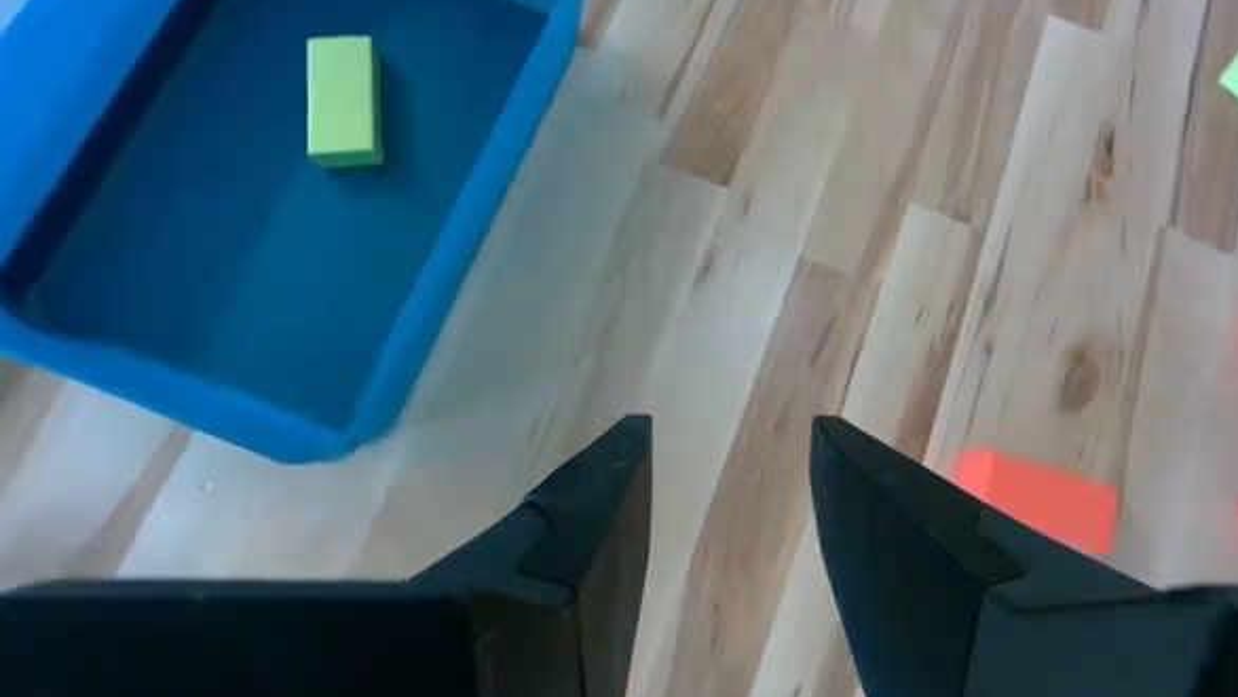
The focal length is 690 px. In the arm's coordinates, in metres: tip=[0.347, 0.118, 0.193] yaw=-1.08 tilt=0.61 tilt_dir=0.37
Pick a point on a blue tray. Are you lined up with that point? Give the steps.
Blue tray: at (233, 279)
Going straight down, the gripper lands at: (668, 491)
Error right in the image ≈ -0.200 m
Error up in the image ≈ 0.093 m
Image right, in the arm's axes = (cos(yaw), sin(yaw)) = (cos(-1.08), sin(-1.08)) = (0.471, -0.882)
Image up, in the arm's axes = (-sin(yaw), cos(yaw)) = (0.882, 0.471)
Move = error right · image right + error up · image up = -0.200 · (0.471, -0.882) + 0.093 · (0.882, 0.471) = (-0.012, 0.220) m
Goal = tip + move = (0.347, 0.118) + (-0.012, 0.220) = (0.335, 0.338) m
Distance to move = √((-0.012)² + 0.220²) = 0.220 m
Lined up (within 0.02 m)? 0.220 ≥ 0.02, so no
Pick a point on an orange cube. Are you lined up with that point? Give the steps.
Orange cube: at (1059, 503)
Going straight down, the gripper lands at: (668, 491)
Error right in the image ≈ 0.169 m
Error up in the image ≈ -0.008 m
Image right, in the arm's axes = (cos(yaw), sin(yaw)) = (cos(-1.08), sin(-1.08)) = (0.471, -0.882)
Image up, in the arm's axes = (-sin(yaw), cos(yaw)) = (0.882, 0.471)
Move = error right · image right + error up · image up = 0.169 · (0.471, -0.882) + (-0.008) · (0.882, 0.471) = (0.073, -0.153) m
Goal = tip + move = (0.347, 0.118) + (0.073, -0.153) = (0.420, -0.035) m
Distance to move = √(0.073² + (-0.153)²) = 0.170 m
Lined up (within 0.02 m)? 0.170 ≥ 0.02, so no
